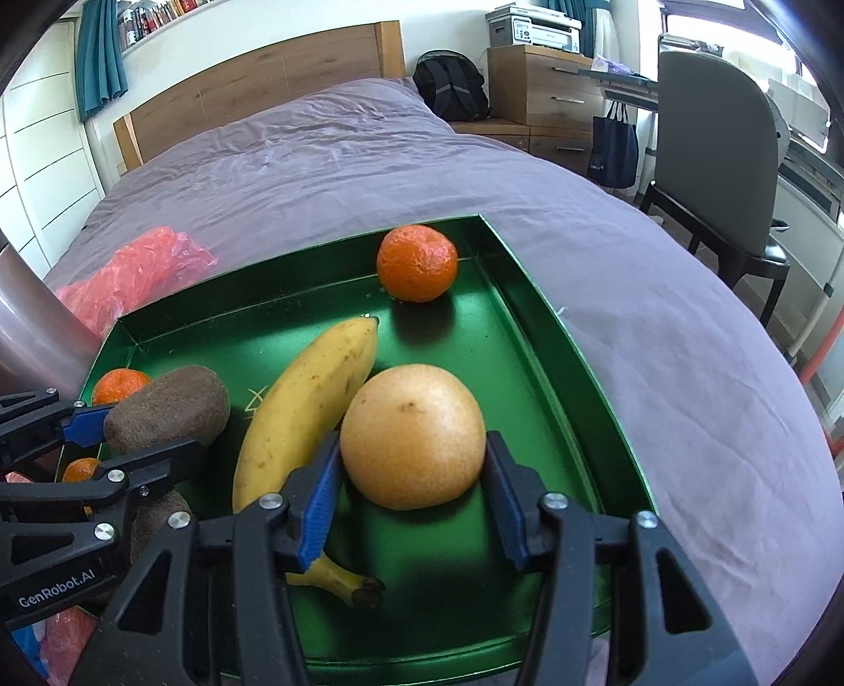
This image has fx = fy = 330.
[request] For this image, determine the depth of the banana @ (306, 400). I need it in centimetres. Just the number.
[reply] 11.8
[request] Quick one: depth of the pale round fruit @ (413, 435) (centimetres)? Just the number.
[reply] 8.9
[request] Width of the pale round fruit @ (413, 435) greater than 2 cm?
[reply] yes
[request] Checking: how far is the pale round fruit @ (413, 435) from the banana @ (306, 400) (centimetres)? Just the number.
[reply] 5.0
